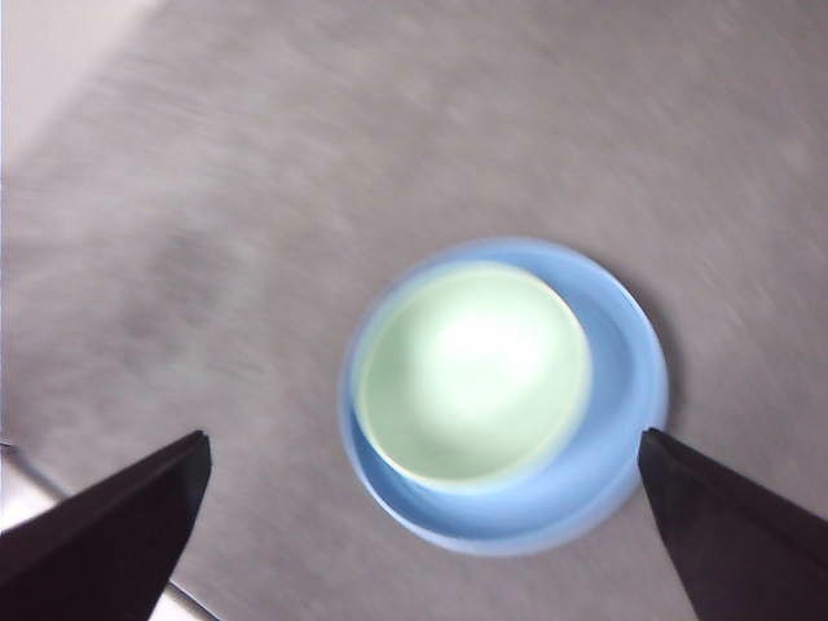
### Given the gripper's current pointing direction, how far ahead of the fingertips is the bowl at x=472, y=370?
244 mm

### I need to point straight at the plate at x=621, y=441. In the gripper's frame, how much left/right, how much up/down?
right 115 mm, then down 124 mm

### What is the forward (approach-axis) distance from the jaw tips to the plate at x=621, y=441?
186 mm

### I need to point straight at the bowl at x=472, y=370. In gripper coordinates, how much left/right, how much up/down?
right 32 mm, then down 108 mm

